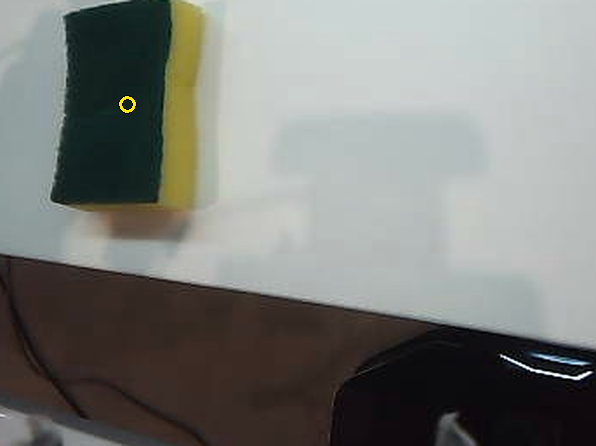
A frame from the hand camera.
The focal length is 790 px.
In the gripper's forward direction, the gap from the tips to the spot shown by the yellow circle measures 270 mm.
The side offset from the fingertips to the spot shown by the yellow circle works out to 94 mm to the left.
